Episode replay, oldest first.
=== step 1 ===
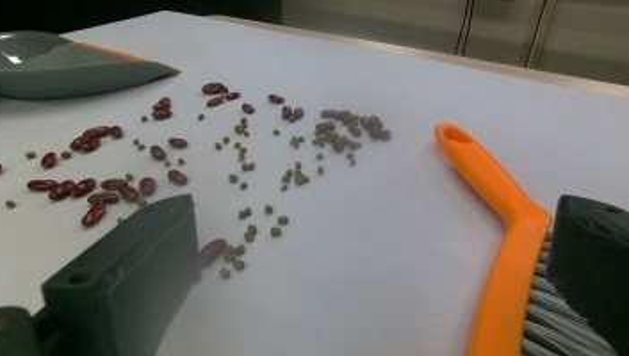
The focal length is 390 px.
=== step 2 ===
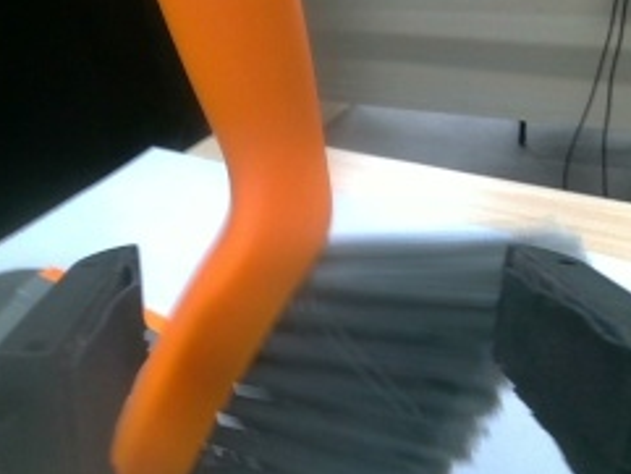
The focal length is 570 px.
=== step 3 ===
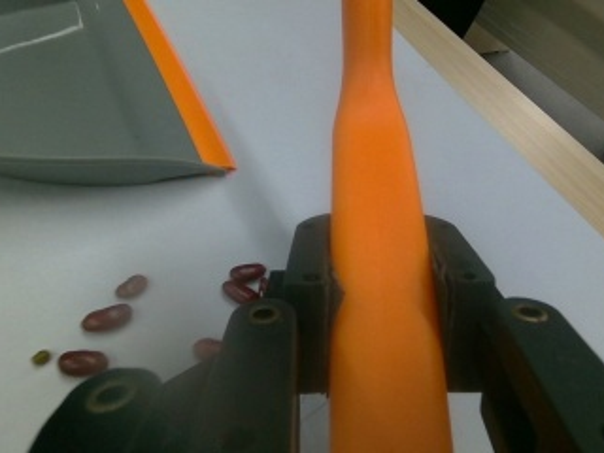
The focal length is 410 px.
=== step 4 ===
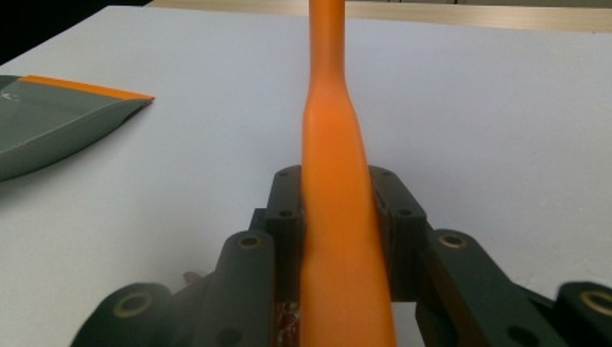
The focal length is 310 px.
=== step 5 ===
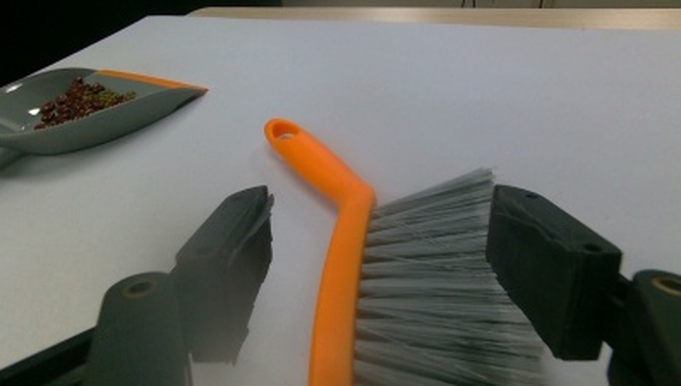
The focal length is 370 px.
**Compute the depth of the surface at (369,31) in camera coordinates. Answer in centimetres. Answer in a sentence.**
It's roughly 37.6 centimetres from the lens.

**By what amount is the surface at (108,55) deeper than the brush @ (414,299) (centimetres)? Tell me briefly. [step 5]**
33.1 centimetres.

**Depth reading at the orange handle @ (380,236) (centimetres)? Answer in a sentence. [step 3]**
The camera is 8.2 centimetres from the orange handle @ (380,236).

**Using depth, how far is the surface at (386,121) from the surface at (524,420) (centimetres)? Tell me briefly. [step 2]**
Straight line: 191.4 centimetres.

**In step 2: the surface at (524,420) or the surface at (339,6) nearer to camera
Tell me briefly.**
Looks like the surface at (524,420).

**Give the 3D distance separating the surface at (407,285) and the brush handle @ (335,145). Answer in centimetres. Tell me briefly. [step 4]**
Roughly 4.1 centimetres.

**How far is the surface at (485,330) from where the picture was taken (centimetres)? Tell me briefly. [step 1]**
About 13.7 centimetres.

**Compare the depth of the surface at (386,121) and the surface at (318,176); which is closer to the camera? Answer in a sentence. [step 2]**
It's the surface at (318,176).

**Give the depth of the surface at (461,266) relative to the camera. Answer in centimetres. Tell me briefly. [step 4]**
About 6.0 centimetres.

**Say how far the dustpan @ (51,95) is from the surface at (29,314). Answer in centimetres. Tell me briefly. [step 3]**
Straight line: 12.4 centimetres.

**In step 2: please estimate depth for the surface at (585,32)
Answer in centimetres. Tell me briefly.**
Looks like 128.2 centimetres.

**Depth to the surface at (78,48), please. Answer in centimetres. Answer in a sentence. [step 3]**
It's about 24.8 centimetres away.

